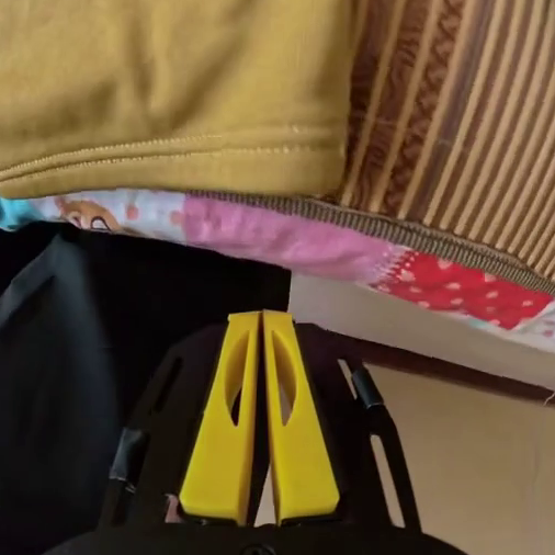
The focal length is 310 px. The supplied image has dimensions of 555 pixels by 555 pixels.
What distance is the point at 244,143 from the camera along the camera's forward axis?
133mm

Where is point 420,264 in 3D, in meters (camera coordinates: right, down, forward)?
(0.095, -0.010, 0.195)

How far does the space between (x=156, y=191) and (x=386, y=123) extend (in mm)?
137

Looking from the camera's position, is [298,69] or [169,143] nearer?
[298,69]

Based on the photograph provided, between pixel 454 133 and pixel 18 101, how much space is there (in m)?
0.249

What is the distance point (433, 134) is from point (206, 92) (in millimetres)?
113

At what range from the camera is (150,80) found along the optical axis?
12.9cm

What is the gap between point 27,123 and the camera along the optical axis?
0.140 m

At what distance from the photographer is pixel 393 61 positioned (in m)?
0.125

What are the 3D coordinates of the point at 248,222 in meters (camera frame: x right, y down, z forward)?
(-0.017, -0.034, 0.189)

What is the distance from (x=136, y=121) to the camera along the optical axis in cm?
14.2

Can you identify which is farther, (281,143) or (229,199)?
(229,199)

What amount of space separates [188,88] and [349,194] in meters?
0.101

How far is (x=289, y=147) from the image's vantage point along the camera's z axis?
0.407ft

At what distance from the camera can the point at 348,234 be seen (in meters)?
0.188

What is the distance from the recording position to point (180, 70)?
0.125 metres

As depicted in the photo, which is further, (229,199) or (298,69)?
(229,199)

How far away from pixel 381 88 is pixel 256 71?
6.2 centimetres

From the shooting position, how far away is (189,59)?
12.2 centimetres

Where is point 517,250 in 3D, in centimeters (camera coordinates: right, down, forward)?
(15.6, -2.3, 16.8)

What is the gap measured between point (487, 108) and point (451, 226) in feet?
0.234
